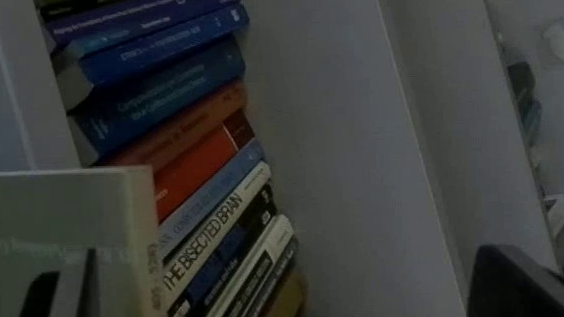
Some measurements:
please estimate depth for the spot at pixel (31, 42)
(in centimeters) 25 cm
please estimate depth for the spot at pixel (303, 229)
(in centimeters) 64 cm
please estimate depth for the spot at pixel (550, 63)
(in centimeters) 122 cm
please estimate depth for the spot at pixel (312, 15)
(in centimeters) 60 cm
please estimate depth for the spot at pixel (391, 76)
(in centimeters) 58 cm
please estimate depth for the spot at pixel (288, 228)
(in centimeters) 64 cm
